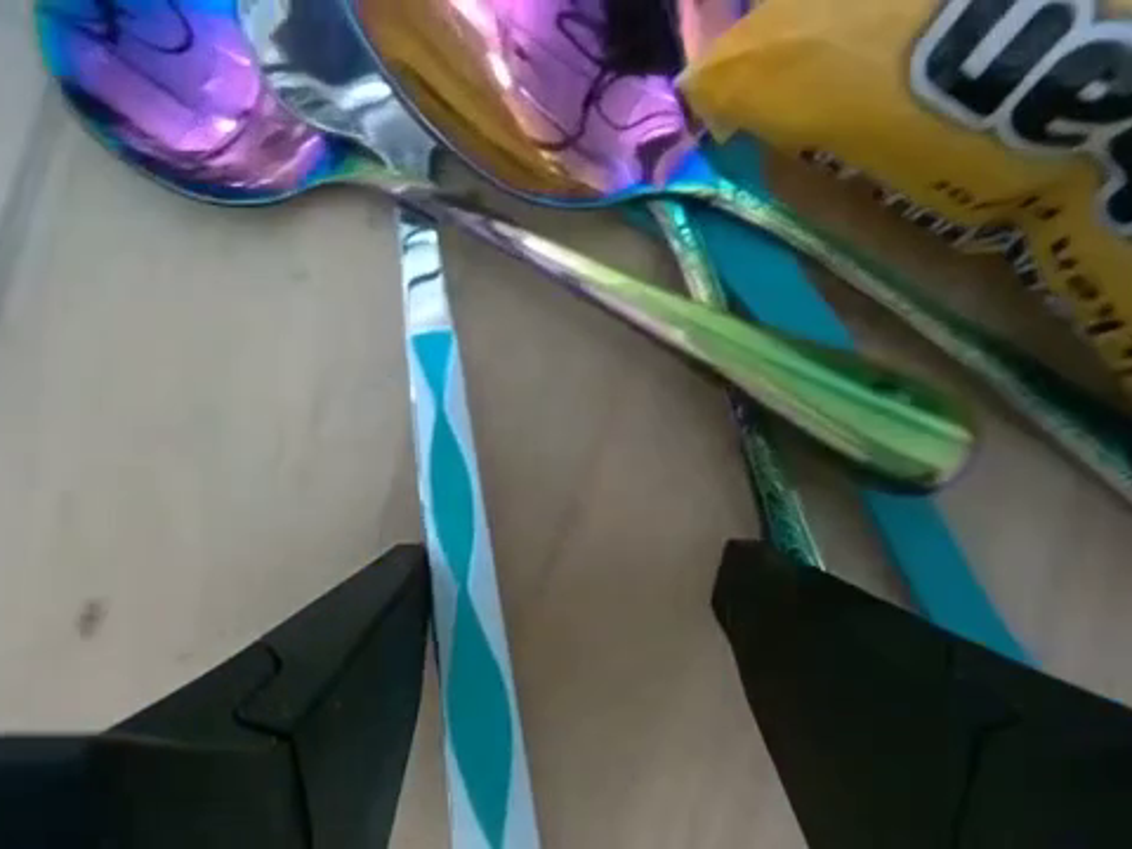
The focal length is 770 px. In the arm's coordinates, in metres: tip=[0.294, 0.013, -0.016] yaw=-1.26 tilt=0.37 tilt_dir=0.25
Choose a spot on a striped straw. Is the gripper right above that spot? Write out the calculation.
Striped straw: at (446, 482)
Going straight down, the gripper lands at: (572, 566)
Gap right in the image ~ -0.018 m
Gap up in the image ~ 0.013 m
Image right, in the arm's axes = (cos(yaw), sin(yaw)) = (cos(-1.26), sin(-1.26)) = (0.306, -0.952)
Image up, in the arm's axes = (-sin(yaw), cos(yaw)) = (0.952, 0.306)
Move = gap right * image right + gap up * image up = -0.018 * (0.306, -0.952) + 0.013 * (0.952, 0.306) = (0.007, 0.021) m
Goal = tip + move = (0.294, 0.013) + (0.007, 0.021) = (0.301, 0.034) m
Length of the move = sqrt(0.007**2 + 0.021**2) = 0.022 m
Lined up (within 0.02 m)? 0.022 >= 0.02, so no
